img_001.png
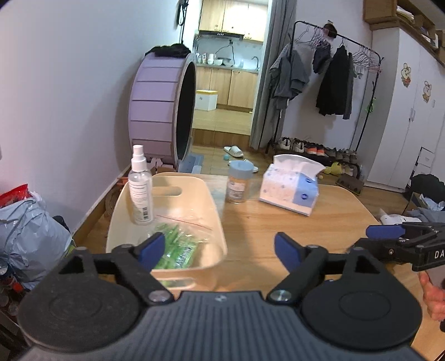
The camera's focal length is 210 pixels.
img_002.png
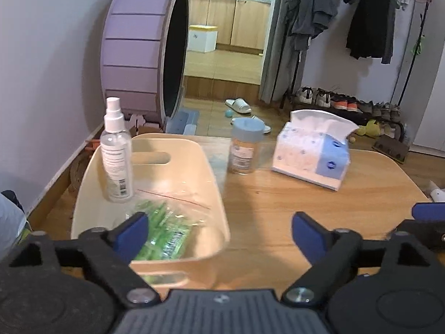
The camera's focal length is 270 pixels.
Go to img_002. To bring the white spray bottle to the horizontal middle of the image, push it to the right.
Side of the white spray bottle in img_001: left.
